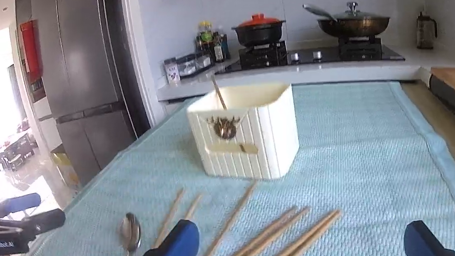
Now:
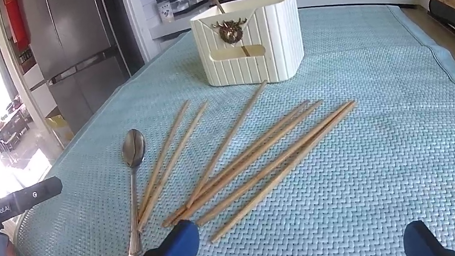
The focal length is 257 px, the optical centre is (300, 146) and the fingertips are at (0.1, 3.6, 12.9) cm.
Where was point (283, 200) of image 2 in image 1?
out of view
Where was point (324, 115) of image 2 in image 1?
[310, 224]
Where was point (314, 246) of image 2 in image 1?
out of view
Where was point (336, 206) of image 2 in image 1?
out of view
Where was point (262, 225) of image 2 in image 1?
out of view
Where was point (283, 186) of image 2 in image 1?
out of view
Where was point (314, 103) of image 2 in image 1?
[302, 210]
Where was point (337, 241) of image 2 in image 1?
out of view
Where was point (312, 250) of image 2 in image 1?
out of view
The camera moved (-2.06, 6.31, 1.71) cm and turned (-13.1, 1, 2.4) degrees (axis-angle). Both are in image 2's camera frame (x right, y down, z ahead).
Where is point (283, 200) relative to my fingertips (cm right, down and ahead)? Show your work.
In image 1: out of view, so can't triangulate
Depth by eye ≈ 22.6 cm
Right of the camera = (x - centre x) × depth / focal length = (283 - 300) × 22.6 / 257 = -1.5 cm
Down from the camera = (y - centre y) × depth / focal length = (200 - 146) × 22.6 / 257 = 4.7 cm
Offset = (right, down, depth) - fingertips = (-1.5, 4.7, 22.6) - (0.1, 3.6, 12.9) = (-1.6, 1.1, 9.7) cm
Between the fingers? no
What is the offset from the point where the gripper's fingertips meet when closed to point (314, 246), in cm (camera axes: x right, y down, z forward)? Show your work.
In image 1: out of view, so can't triangulate
Depth by eye ≈ 18.9 cm
Right of the camera ≈ 1.1 cm
Down from the camera ≈ 7.8 cm
Offset = (right, down, depth) - fingertips = (1.1, 7.8, 18.9) - (0.1, 3.6, 12.9) = (1.0, 4.2, 6.0) cm
Between the fingers? no
